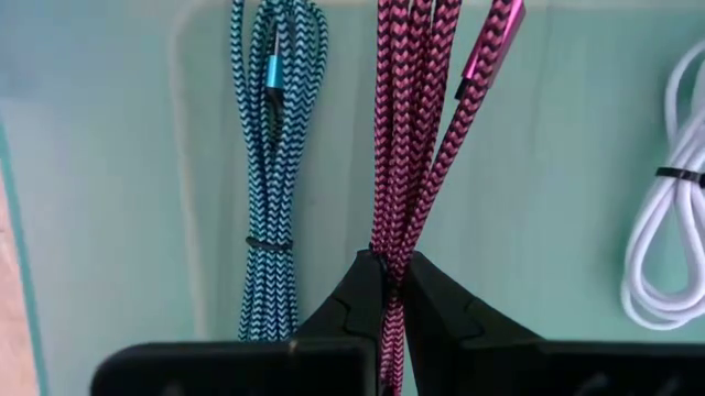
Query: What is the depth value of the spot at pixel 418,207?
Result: About 9.0 cm from the camera.
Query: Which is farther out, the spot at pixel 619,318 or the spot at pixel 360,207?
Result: I think the spot at pixel 619,318.
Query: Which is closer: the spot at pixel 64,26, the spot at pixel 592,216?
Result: The spot at pixel 64,26.
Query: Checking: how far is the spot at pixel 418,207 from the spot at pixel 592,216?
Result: Best guess: 9.7 cm.
